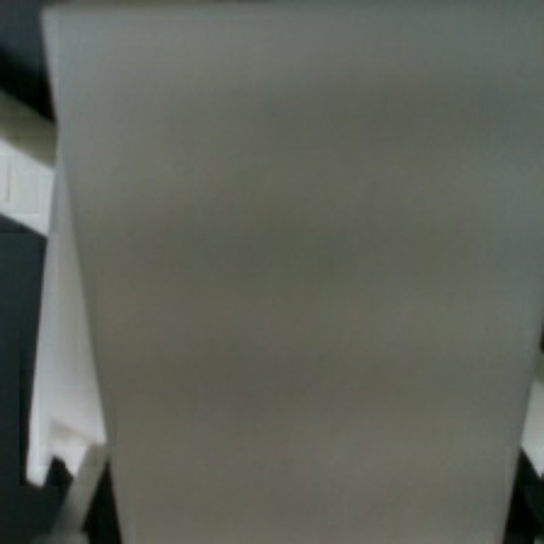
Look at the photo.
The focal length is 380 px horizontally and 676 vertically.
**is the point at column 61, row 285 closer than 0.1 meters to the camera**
yes

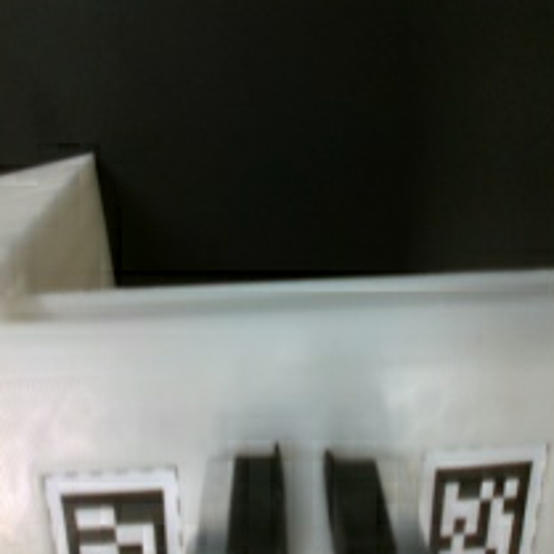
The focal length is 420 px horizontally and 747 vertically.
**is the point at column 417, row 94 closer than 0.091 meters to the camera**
no

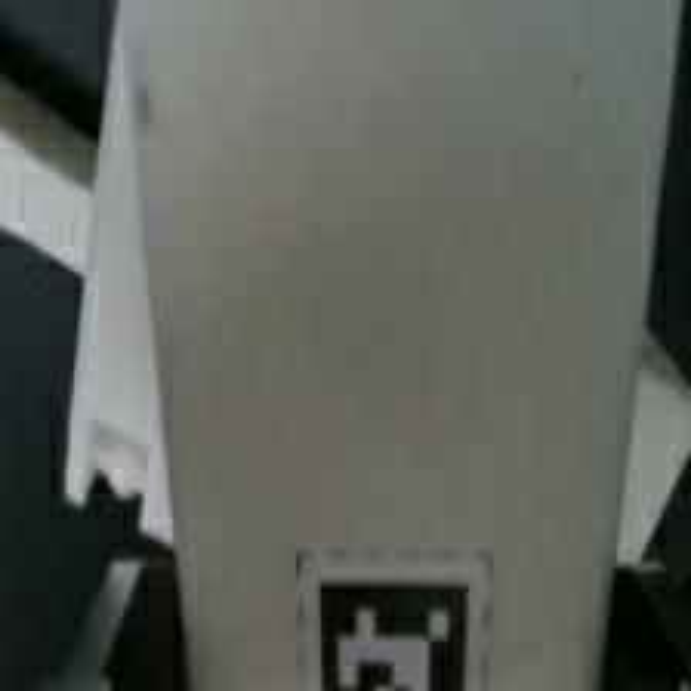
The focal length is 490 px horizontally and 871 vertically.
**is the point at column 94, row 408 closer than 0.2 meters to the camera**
yes

